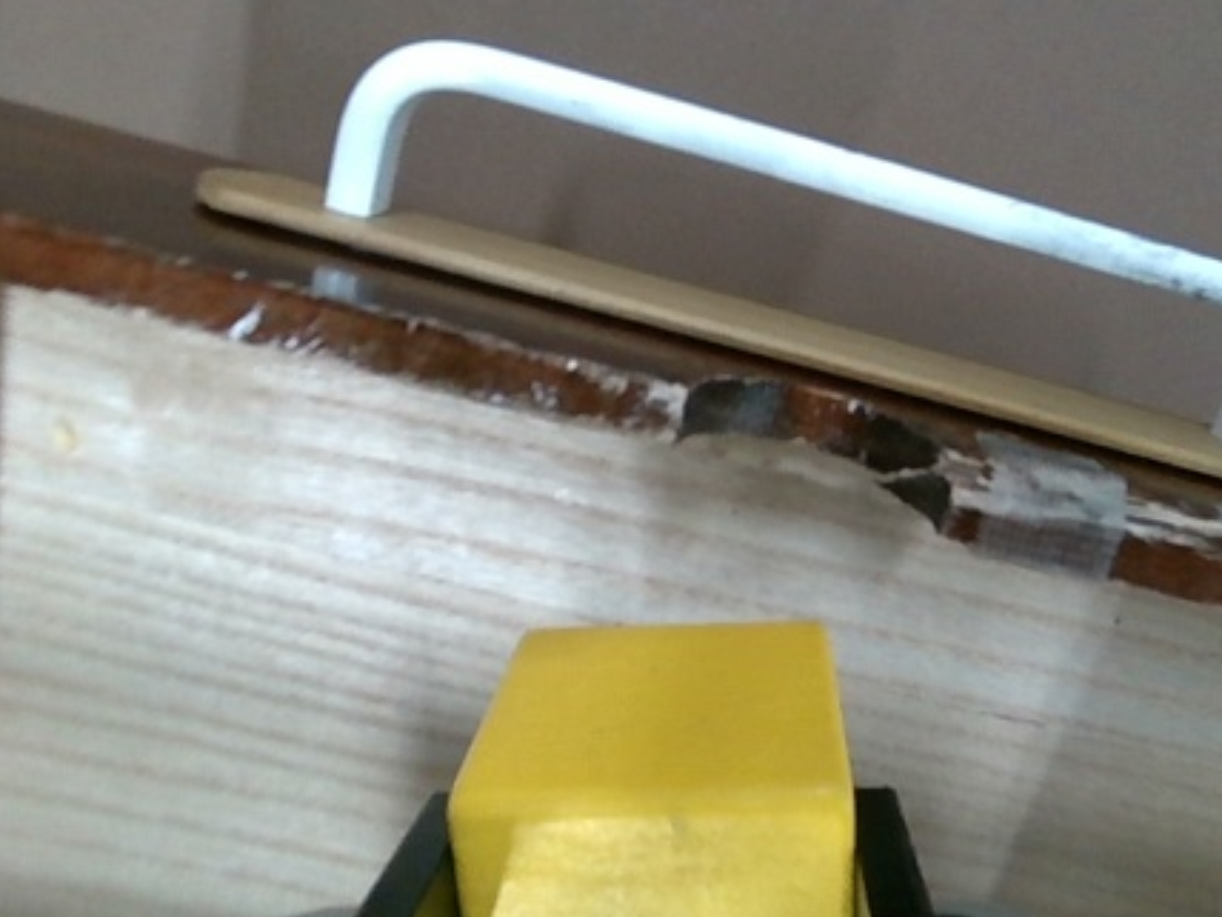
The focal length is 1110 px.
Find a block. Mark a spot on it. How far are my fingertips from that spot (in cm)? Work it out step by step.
Where the fingertips would meet: at (661, 841), depth ≈ 16.4 cm
Block: at (658, 849), depth ≈ 13.2 cm
Ahead = object depth - fingertip depth = 13.2 - 16.4 = -3.2 cm
Right of the fingertips ≈ 0.2 cm
Down from the fingertips ≈ -1.0 cm
Straight-line distance = sqrt(ahead^2 + right^2 + down^2) = sqrt((-3.2)^2 + 0.2^2 + (-1.0)^2) = 3.4 cm
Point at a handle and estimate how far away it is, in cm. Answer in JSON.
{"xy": [815, 178], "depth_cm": 17.3}
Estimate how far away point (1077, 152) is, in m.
0.319
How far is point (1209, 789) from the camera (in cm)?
25.1
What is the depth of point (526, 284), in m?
0.169
